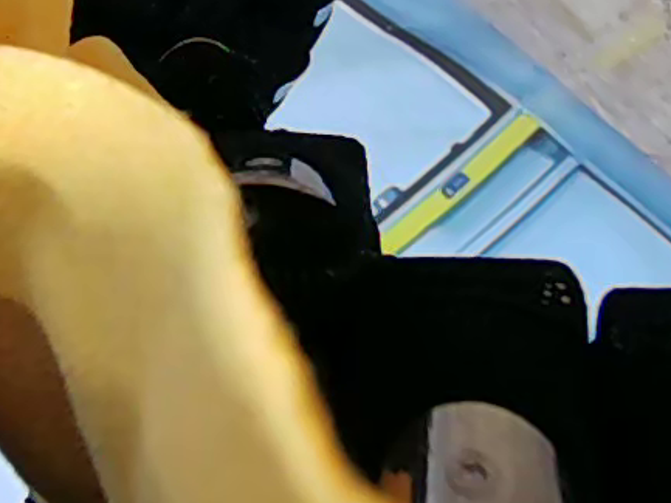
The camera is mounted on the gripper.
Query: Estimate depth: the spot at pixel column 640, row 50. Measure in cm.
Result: 41.4 cm, roughly.
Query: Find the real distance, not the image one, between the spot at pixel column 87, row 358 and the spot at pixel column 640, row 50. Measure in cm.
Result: That's roughly 39.7 cm.
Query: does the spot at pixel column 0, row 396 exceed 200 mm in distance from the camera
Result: No
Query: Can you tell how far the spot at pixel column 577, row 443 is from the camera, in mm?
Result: 75 mm, roughly.
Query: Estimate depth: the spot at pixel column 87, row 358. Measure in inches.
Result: Roughly 2.8 in from the viewpoint.
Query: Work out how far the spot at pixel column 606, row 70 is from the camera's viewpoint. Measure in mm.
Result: The spot at pixel column 606, row 70 sits about 477 mm away.
